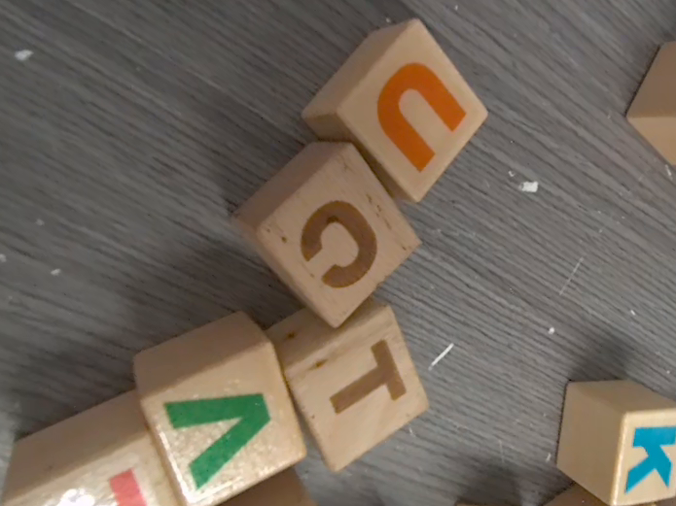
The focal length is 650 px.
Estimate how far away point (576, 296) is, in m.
0.223
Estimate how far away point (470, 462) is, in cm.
21.1
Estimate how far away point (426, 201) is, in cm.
19.1
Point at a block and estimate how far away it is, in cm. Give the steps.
Position in the image: (398, 103)
Endpoints: (364, 153), (445, 56)
Apparent span = sqrt((445 - 364)**2 + (153 - 56)**2) = 126 px
Real span ~ 2.9 cm
Depth = focal length * real span / apparent span = 650 * 2.9 / 126 = 15.0 cm
